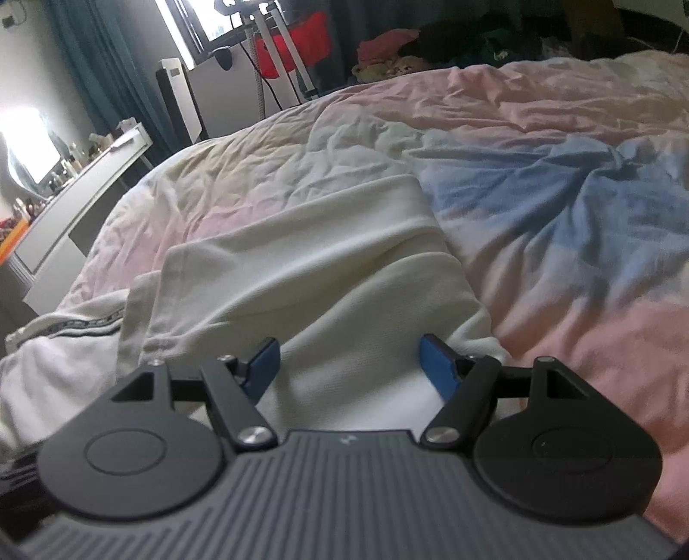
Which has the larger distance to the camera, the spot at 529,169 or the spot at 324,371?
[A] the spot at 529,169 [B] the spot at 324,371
A
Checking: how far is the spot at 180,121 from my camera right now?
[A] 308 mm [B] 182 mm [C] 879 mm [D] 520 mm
C
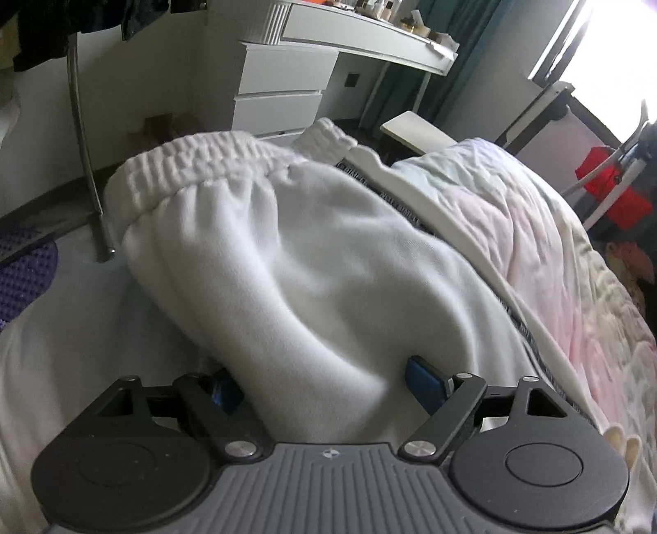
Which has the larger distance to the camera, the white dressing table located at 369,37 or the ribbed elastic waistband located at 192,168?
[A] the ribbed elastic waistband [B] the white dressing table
B
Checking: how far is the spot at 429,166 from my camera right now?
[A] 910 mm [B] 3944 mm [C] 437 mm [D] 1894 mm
C
